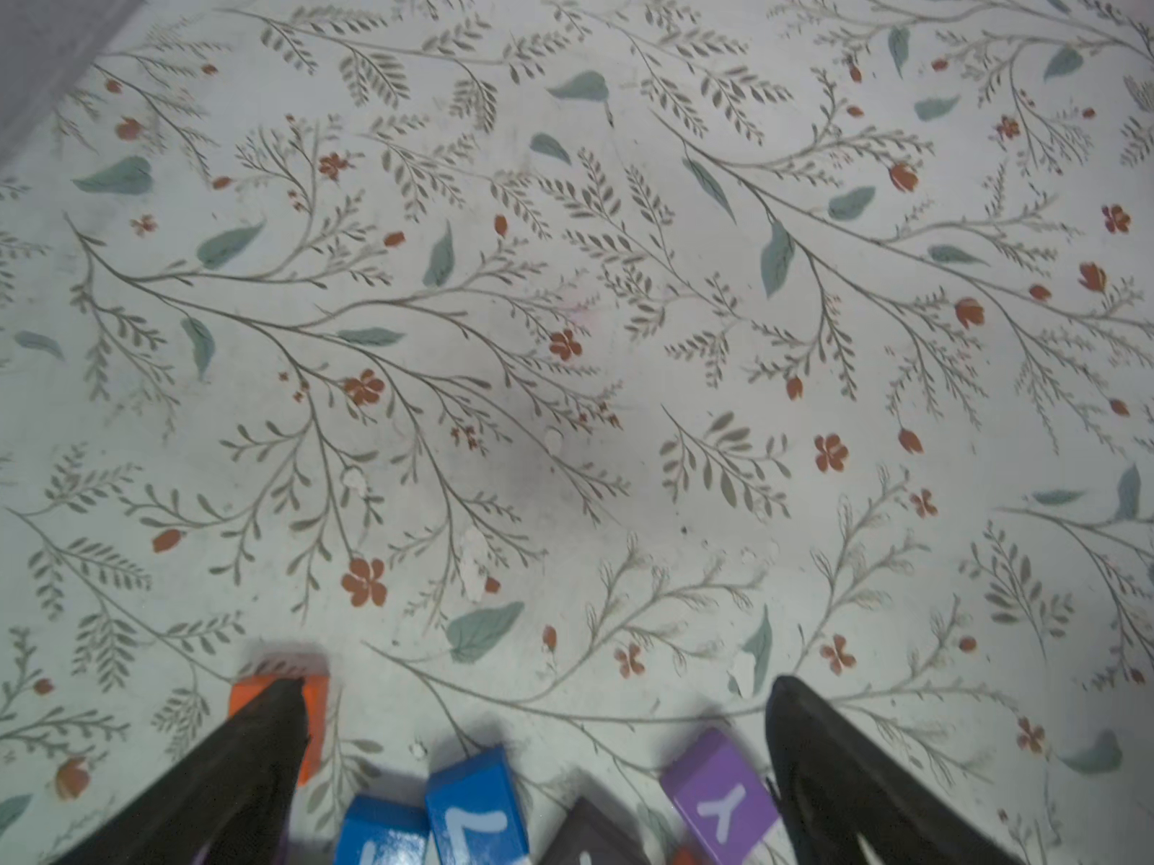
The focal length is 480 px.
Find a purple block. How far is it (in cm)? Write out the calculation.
Pixel: (712, 785)
Endpoints: (687, 823), (756, 774)
Size in pixels = √((756 − 687)² + (823 − 774)²) = 85 px
Real size ≈ 3.0 cm
Distance = focal length × real size ÷ size in pixels = 480 × 3.0 ÷ 85 = 16.9 cm
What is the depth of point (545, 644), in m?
0.196
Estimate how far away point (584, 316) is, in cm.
22.7
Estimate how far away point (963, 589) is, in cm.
21.2
